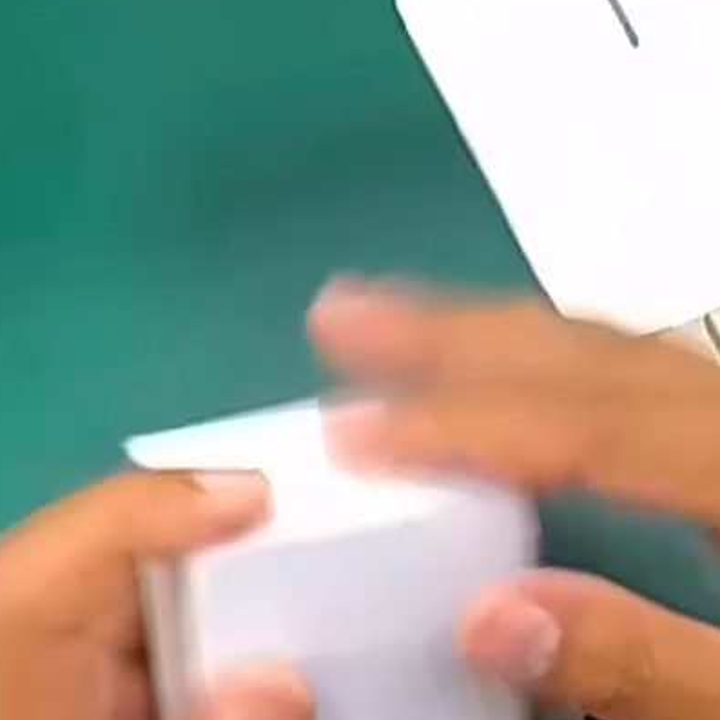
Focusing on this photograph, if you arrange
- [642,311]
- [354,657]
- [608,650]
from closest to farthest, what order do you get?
[608,650] < [354,657] < [642,311]

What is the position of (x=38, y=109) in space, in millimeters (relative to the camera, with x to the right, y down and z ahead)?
(-109, -85, 441)

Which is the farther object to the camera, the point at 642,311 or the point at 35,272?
the point at 35,272

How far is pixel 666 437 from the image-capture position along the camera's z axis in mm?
220

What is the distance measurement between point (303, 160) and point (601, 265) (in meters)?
0.12

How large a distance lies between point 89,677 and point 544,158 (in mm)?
235

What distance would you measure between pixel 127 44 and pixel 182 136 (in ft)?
0.12

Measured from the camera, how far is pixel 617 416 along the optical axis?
22.3 centimetres

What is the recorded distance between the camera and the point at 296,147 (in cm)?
45.9

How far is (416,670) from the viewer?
0.24m

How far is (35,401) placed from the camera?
1.454 feet

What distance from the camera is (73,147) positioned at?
444 mm

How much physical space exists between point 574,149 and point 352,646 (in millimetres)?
217

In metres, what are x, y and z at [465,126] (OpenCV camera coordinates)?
(0.033, -0.074, 0.406)

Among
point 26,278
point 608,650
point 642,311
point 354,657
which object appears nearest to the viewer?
point 608,650

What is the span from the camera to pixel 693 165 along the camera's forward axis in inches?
15.74

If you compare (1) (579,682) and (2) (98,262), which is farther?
(2) (98,262)

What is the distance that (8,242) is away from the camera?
1.428 feet

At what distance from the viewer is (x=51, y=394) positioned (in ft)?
1.46

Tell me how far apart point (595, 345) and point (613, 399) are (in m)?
0.02

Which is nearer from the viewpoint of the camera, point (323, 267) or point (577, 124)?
point (577, 124)

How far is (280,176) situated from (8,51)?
0.329ft

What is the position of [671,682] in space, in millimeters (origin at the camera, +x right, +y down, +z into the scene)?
(52, 54, 216)
